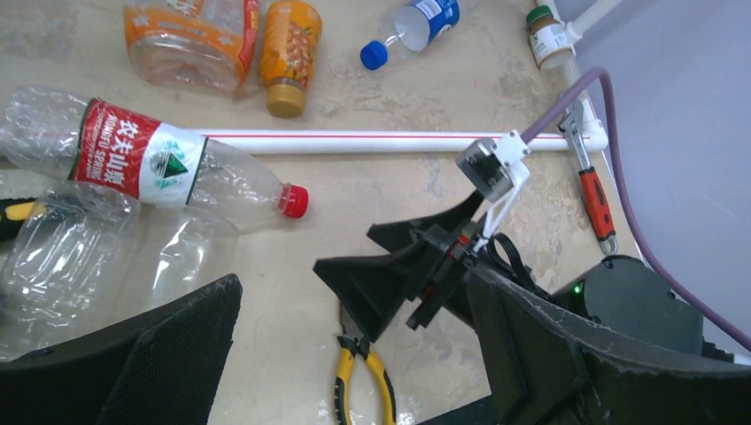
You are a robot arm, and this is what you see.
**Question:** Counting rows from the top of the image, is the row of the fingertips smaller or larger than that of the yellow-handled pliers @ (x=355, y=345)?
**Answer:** smaller

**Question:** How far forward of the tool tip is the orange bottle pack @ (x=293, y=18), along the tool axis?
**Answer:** about 0.332 meters

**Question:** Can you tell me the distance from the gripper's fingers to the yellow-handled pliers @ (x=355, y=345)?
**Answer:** about 0.245 meters

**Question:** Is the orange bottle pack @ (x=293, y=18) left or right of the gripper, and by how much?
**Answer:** left by 0.083 meters

